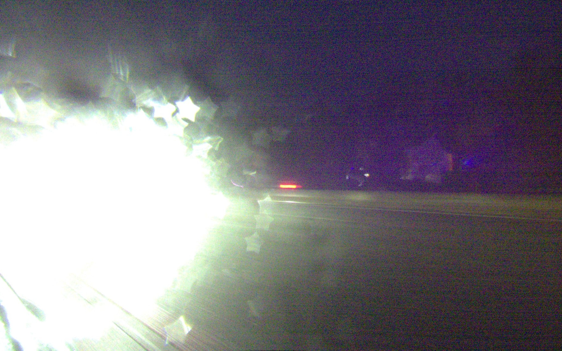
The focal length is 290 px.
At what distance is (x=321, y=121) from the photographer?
6380 centimetres

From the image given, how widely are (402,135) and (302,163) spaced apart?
110ft

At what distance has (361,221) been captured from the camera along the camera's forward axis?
32.0 ft

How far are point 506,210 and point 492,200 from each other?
56 centimetres

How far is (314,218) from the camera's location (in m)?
10.8

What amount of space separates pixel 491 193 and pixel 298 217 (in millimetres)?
9448

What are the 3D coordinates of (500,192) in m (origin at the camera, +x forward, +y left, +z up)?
(11.01, -8.43, -0.66)

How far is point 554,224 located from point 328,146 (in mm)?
56461

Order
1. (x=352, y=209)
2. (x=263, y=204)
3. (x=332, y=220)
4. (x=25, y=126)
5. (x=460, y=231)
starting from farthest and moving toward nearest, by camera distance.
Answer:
(x=263, y=204), (x=352, y=209), (x=332, y=220), (x=460, y=231), (x=25, y=126)

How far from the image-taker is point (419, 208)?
1273cm

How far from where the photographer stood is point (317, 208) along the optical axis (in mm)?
14278

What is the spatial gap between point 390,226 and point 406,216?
2.41 m

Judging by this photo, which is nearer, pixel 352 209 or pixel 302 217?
pixel 302 217

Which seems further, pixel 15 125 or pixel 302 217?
pixel 302 217

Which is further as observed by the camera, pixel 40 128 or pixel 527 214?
pixel 527 214

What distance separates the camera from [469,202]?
1166 centimetres

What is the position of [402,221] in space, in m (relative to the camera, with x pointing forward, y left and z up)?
(9.55, -4.12, -1.49)

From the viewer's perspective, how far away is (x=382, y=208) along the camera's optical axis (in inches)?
543

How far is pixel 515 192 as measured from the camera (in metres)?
13.0

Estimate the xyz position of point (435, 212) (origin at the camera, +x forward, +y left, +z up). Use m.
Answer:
(12.11, -6.60, -1.51)

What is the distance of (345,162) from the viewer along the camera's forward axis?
244ft

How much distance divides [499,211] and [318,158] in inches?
2079

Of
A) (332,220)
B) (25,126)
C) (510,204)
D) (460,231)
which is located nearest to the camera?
(25,126)
